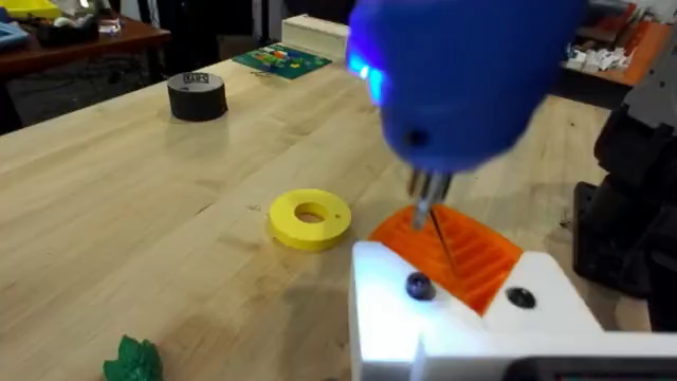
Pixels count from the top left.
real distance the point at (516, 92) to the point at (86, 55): 135.7 centimetres
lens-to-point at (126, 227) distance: 39.9 centimetres
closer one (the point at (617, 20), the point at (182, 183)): the point at (182, 183)
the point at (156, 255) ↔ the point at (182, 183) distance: 12.1 centimetres
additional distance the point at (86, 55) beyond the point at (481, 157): 104.0 centimetres
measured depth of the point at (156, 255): 37.1 centimetres
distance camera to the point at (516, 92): 7.6 centimetres
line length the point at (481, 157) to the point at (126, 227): 40.2 centimetres
